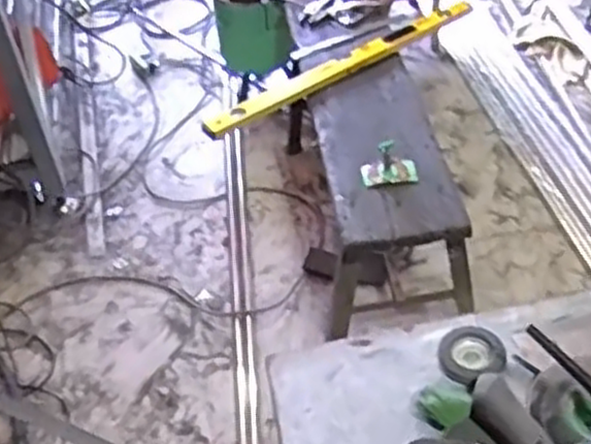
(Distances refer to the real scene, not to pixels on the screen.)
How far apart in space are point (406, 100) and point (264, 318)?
0.636m

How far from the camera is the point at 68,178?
2412mm

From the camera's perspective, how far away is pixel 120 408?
6.006 ft

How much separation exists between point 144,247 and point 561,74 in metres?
1.499

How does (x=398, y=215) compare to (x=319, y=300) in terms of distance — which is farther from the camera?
(x=319, y=300)

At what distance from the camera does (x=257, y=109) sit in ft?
6.330

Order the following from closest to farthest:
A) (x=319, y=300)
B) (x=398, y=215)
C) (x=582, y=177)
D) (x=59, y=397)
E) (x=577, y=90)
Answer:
(x=398, y=215) → (x=59, y=397) → (x=319, y=300) → (x=582, y=177) → (x=577, y=90)

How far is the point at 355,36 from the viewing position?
215.8 centimetres

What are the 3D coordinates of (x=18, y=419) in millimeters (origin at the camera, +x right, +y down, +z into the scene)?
(-610, 435, 1795)

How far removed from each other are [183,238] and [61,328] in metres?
0.408

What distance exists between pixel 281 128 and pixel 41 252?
2.596 feet

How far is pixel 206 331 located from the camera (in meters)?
1.953

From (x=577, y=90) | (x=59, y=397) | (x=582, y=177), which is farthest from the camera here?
(x=577, y=90)

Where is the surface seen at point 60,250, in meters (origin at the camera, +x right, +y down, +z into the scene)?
(-0.641, 0.077, 2.218)

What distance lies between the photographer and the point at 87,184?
2410 millimetres

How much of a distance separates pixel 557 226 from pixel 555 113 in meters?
0.534

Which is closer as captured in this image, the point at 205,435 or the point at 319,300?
the point at 205,435

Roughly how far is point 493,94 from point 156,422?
4.980 ft

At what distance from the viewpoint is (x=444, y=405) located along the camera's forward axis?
69.1 centimetres

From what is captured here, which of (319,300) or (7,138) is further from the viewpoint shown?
(7,138)

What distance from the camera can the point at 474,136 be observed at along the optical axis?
96.73 inches

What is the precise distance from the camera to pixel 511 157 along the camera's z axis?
2367mm

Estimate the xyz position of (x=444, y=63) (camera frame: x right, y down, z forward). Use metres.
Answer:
(0.518, -0.553, 2.770)
